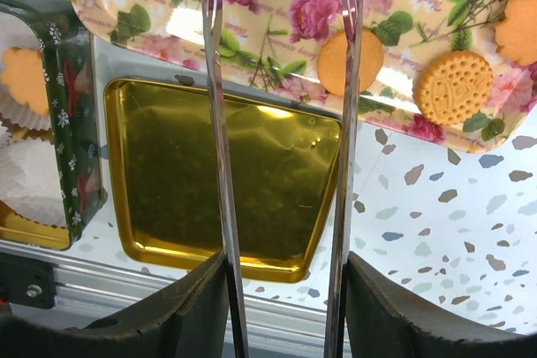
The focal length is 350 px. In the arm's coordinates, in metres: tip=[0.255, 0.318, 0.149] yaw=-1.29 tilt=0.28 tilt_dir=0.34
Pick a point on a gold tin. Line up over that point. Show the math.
Gold tin: pixel (285, 148)
Going straight down, the gripper lands at: (291, 137)
Error right in the picture: about -0.005 m
Error up in the picture: about -0.009 m
Picture right, in the arm's axes = (cos(yaw), sin(yaw)) = (cos(-1.29), sin(-1.29)) = (0.277, -0.961)
Picture up, in the arm's axes = (-sin(yaw), cos(yaw)) = (0.961, 0.277)
Move = error right * picture right + error up * picture up = -0.005 * (0.277, -0.961) + (-0.009) * (0.961, 0.277) = (-0.010, 0.002) m
Target = tip + move = (0.255, 0.318) + (-0.010, 0.002) = (0.245, 0.320) m
Length of the move = sqrt((-0.010)^2 + 0.002^2) = 0.010 m
Lined up before moving (within 0.02 m)? 0.010 < 0.02, so yes
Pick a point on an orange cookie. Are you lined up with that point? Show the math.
Orange cookie: pixel (454, 86)
Going straight down, the gripper lands at: (291, 137)
Error right in the picture: about 0.107 m
Error up in the picture: about 0.042 m
Picture right, in the arm's axes = (cos(yaw), sin(yaw)) = (cos(-1.29), sin(-1.29)) = (0.277, -0.961)
Picture up, in the arm's axes = (-sin(yaw), cos(yaw)) = (0.961, 0.277)
Move = error right * picture right + error up * picture up = 0.107 * (0.277, -0.961) + 0.042 * (0.961, 0.277) = (0.070, -0.091) m
Target = tip + move = (0.255, 0.318) + (0.070, -0.091) = (0.325, 0.227) m
Length of the move = sqrt(0.070^2 + (-0.091)^2) = 0.115 m
Lined up (within 0.02 m)? 0.115 >= 0.02, so no
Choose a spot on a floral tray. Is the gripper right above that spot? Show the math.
Floral tray: pixel (274, 39)
Going straight down, the gripper lands at: (291, 137)
Error right in the picture: about -0.010 m
Error up in the picture: about 0.069 m
Picture right, in the arm's axes = (cos(yaw), sin(yaw)) = (cos(-1.29), sin(-1.29)) = (0.277, -0.961)
Picture up, in the arm's axes = (-sin(yaw), cos(yaw)) = (0.961, 0.277)
Move = error right * picture right + error up * picture up = -0.010 * (0.277, -0.961) + 0.069 * (0.961, 0.277) = (0.064, 0.029) m
Target = tip + move = (0.255, 0.318) + (0.064, 0.029) = (0.319, 0.347) m
Length of the move = sqrt(0.064^2 + 0.029^2) = 0.070 m
Lined up (within 0.02 m)? 0.070 >= 0.02, so no
